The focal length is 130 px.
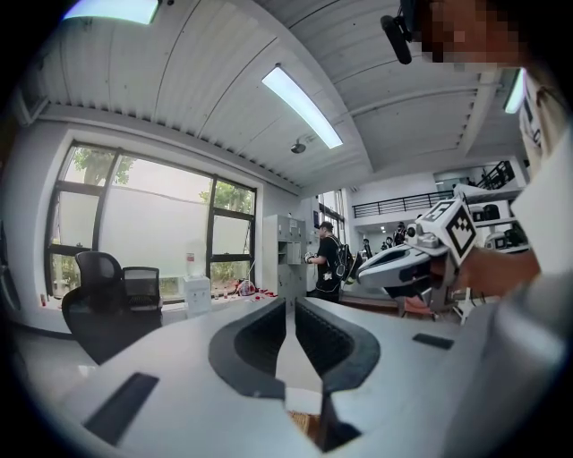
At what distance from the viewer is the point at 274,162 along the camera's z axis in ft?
8.273

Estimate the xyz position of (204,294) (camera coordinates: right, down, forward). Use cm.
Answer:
(-104.8, 81.4, 144.1)

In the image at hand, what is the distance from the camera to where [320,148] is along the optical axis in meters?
2.084

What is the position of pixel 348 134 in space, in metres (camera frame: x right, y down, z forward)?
(0.927, -1.469, 1.713)

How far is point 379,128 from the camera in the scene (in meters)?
1.478

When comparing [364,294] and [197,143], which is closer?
[197,143]

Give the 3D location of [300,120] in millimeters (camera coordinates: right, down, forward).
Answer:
(165, -1493, 1529)

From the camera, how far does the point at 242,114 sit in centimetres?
139.1

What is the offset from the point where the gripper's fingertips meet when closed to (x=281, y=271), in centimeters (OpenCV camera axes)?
(-12.6, 68.8, 223.4)

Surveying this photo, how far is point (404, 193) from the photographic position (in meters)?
5.526

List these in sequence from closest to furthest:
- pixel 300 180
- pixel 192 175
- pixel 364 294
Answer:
pixel 192 175 < pixel 364 294 < pixel 300 180

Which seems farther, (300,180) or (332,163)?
(300,180)

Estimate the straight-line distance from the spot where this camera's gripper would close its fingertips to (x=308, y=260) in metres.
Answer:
1.690

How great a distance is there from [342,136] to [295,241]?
204.2 cm

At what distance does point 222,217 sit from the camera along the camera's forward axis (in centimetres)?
235.7

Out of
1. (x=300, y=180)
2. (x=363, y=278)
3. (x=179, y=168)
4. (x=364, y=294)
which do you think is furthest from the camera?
(x=300, y=180)

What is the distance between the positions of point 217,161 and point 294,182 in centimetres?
193.4

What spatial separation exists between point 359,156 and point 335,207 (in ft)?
12.746

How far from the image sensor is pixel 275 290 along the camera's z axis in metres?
2.230

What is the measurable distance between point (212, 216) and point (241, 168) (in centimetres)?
102.2

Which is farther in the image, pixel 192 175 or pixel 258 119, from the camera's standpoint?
pixel 192 175

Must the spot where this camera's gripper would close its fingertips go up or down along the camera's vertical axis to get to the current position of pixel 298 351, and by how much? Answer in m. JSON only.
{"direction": "down", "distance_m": 1.442}

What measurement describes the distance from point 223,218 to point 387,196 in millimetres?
7576

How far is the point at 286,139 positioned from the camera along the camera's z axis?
191.8cm

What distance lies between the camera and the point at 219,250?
7.428 feet

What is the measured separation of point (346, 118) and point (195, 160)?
2.253 metres

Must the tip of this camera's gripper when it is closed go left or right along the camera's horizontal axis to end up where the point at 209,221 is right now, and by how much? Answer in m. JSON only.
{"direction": "left", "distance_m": 1.360}
